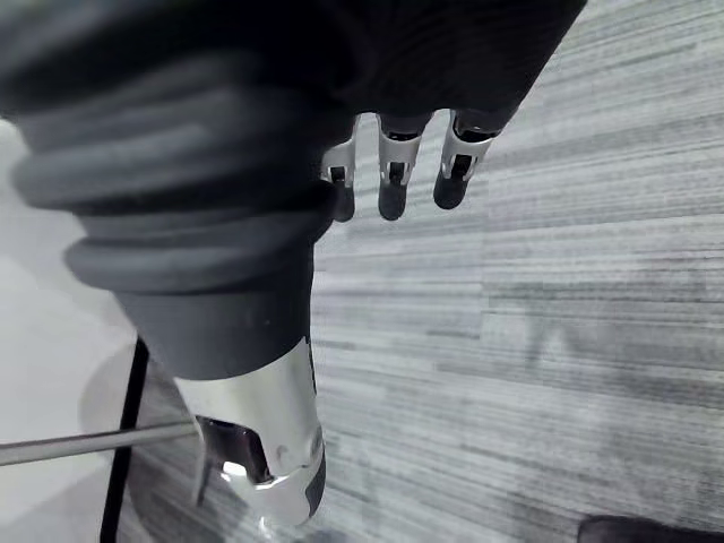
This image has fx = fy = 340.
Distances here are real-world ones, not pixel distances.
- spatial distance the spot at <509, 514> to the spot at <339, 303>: 47.9 centimeters
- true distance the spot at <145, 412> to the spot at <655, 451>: 126.8 centimeters
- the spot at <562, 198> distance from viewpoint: 55.8 centimeters
